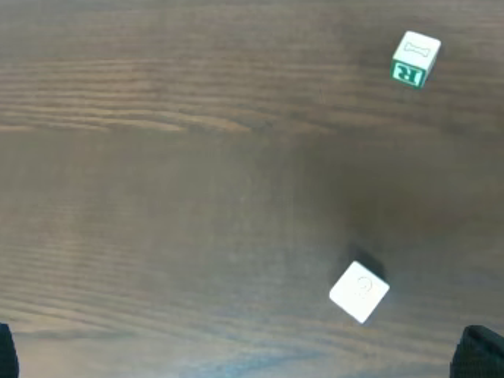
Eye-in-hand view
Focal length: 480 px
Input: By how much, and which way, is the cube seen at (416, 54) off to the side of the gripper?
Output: 6.0 inches right.
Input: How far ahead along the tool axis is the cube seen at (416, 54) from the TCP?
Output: About 12.6 inches.
